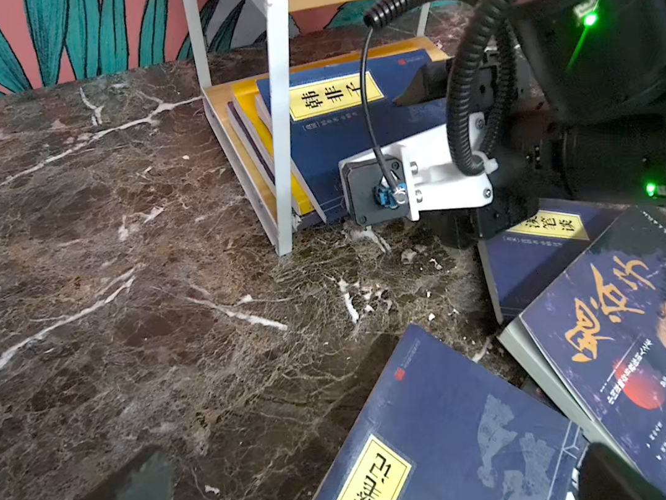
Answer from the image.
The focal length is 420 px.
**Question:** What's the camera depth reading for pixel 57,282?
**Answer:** Pixel 57,282 appears at a camera distance of 354 millimeters.

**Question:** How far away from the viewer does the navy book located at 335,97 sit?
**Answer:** The distance from the camera to the navy book located at 335,97 comes out to 361 millimeters.

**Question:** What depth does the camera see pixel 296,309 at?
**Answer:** Looking through the camera, pixel 296,309 is about 344 millimeters away.

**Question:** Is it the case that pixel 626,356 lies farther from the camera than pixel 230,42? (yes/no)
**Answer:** no

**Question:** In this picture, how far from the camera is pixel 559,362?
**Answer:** In camera coordinates, pixel 559,362 has a depth of 267 millimeters.

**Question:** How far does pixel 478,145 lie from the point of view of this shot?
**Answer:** Pixel 478,145 lies at roughly 235 millimeters from the camera.

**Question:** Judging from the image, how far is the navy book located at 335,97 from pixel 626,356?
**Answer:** A string stretched from the navy book located at 335,97 to pixel 626,356 would measure 296 millimeters.

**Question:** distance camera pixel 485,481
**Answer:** Relative to the camera, pixel 485,481 sits at a depth of 252 millimeters.

